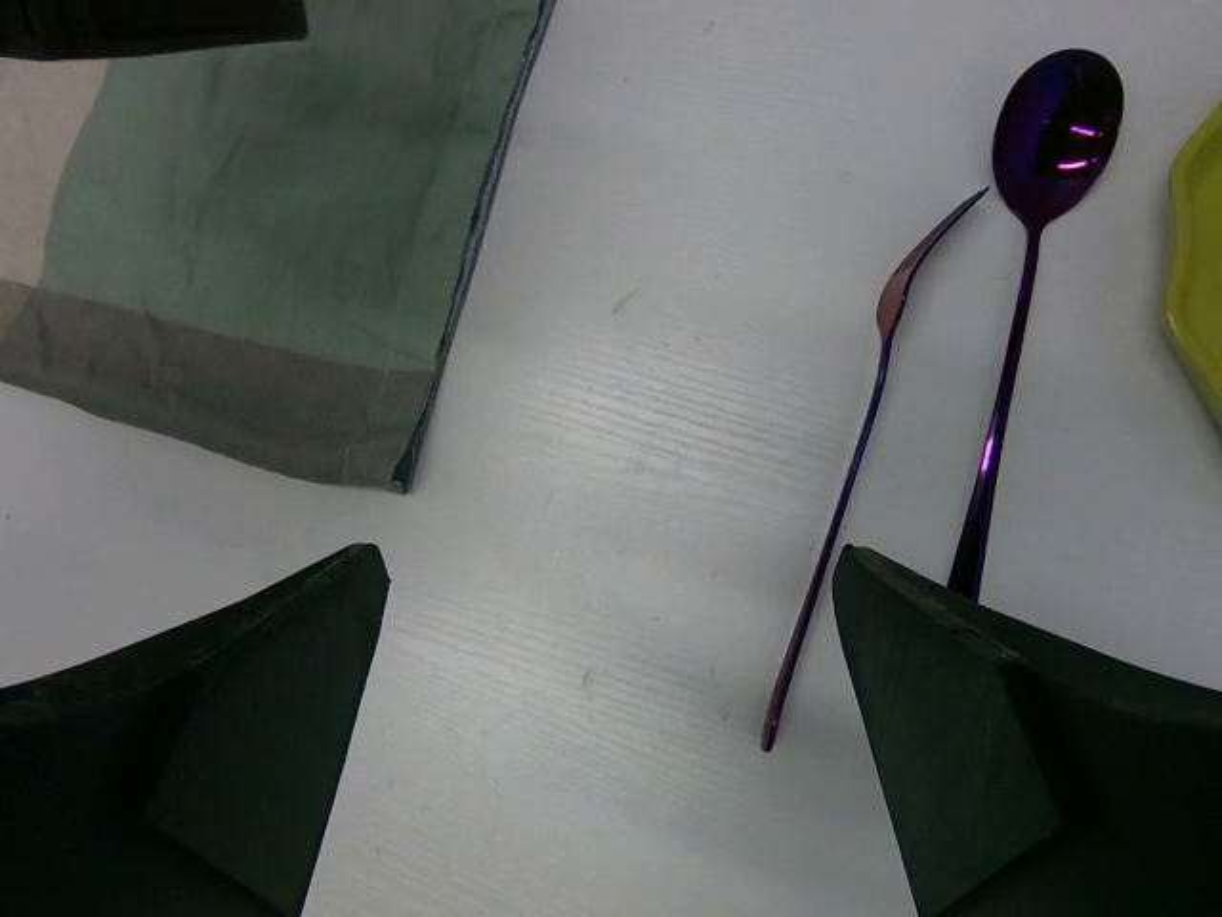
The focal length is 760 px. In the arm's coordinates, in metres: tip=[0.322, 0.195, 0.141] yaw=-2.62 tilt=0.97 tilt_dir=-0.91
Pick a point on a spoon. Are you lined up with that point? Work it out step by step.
Spoon: pixel (1058, 125)
Where the gripper would land if lowered vertically: (685, 547)
Error right in the picture ≈ 0.131 m
Error up in the picture ≈ 0.139 m
Picture right, in the arm's axes = (cos(yaw), sin(yaw)) = (cos(-2.62), sin(-2.62)) = (-0.867, -0.498)
Picture up, in the arm's axes = (-sin(yaw), cos(yaw)) = (0.498, -0.867)
Move = error right × picture right + error up × picture up = 0.131 × (-0.867, -0.498) + 0.139 × (0.498, -0.867) = (-0.044, -0.186) m
New position = tip + move = (0.322, 0.195) + (-0.044, -0.186) = (0.278, 0.009) m
Length of the move = √((-0.044)² + (-0.186)²) = 0.191 m
Lined up (within 0.02 m)? 0.191 ≥ 0.02, so no
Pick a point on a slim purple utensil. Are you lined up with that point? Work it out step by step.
Slim purple utensil: pixel (898, 287)
Where the gripper would land if lowered vertically: (685, 547)
Error right in the picture ≈ 0.079 m
Error up in the picture ≈ 0.091 m
Picture right, in the arm's axes = (cos(yaw), sin(yaw)) = (cos(-2.62), sin(-2.62)) = (-0.867, -0.498)
Picture up, in the arm's axes = (-sin(yaw), cos(yaw)) = (0.498, -0.867)
Move = error right × picture right + error up × picture up = 0.079 × (-0.867, -0.498) + 0.091 × (0.498, -0.867) = (-0.023, -0.118) m
New position = tip + move = (0.322, 0.195) + (-0.023, -0.118) = (0.299, 0.077) m
Length of the move = √((-0.023)² + (-0.118)²) = 0.120 m
Lined up (within 0.02 m)? 0.120 ≥ 0.02, so no
